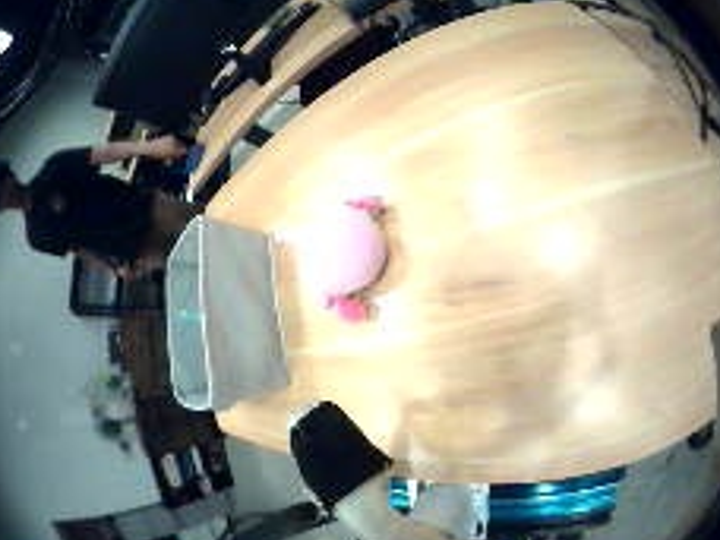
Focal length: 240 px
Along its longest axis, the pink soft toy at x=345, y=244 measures 14.4 cm.
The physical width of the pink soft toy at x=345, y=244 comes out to 9.9 cm.
